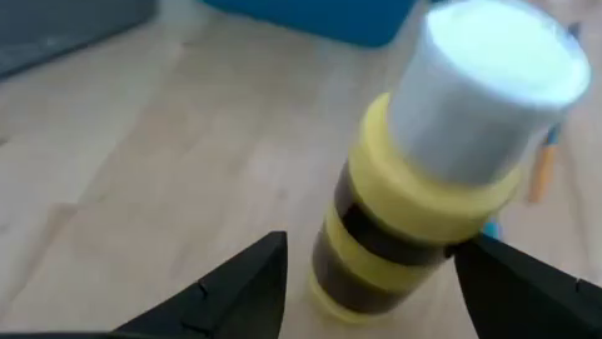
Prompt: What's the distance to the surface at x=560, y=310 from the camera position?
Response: Around 6.1 centimetres.

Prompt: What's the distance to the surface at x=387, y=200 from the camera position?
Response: Around 7.9 centimetres.

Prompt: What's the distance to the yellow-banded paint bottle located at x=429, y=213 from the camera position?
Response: Around 7.6 centimetres.

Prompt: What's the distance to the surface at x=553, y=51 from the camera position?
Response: Around 6.6 centimetres.

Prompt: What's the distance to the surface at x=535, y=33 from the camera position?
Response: Around 6.8 centimetres.

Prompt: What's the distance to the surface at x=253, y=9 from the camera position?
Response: Around 21.3 centimetres.

